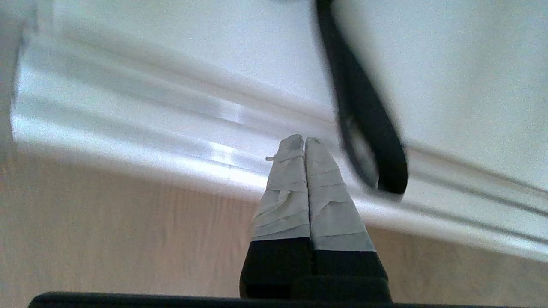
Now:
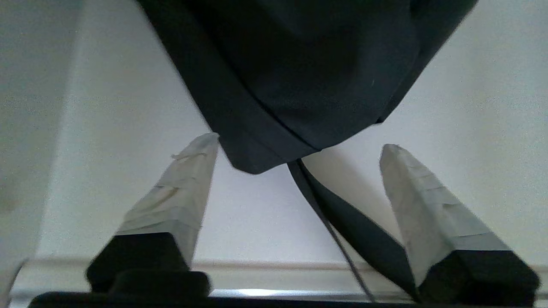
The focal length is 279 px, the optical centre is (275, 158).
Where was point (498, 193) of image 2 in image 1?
[469, 95]
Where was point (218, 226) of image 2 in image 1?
[226, 41]
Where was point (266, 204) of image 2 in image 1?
[274, 35]
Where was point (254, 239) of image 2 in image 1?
[256, 64]
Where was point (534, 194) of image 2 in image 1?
[494, 105]
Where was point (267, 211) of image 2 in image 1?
[274, 43]
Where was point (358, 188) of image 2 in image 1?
[359, 49]
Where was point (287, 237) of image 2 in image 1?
[285, 72]
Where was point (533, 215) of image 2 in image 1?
[485, 122]
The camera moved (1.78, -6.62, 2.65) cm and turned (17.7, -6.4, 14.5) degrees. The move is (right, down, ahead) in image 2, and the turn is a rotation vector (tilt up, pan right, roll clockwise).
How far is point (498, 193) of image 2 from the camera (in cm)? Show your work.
In image 1: (469, 95)
Lens distortion: small
Without the rotation = (469, 95) rotated by (-17.7, 6.4, -14.5) degrees = (495, 128)
Parallax in y = 128 - 193 = -65 px
Pixels from centre = 128 - 158 = -30 px
Depth = (focal length * move down - pixels from centre * move ahead) / parallax = (279 * (-6.62) - (-30) * 2.65) / (-65) = (-1846.98 - (-79.5)) / (-65) = -1767.48 / (-65) = 27.2 cm
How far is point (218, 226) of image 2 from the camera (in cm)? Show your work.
In image 1: (226, 41)
Lens distortion: small
Without the rotation = (226, 41) rotated by (-17.7, 6.4, -14.5) degrees = (245, 144)
Parallax in y = 144 - 226 = -82 px
Pixels from centre = 144 - 158 = -14 px
Depth = (focal length * move down - pixels from centre * move ahead) / parallax = (279 * (-6.62) - (-14) * 2.65) / (-82) = (-1846.98 - (-37.1)) / (-82) = -1809.88 / (-82) = 22.1 cm
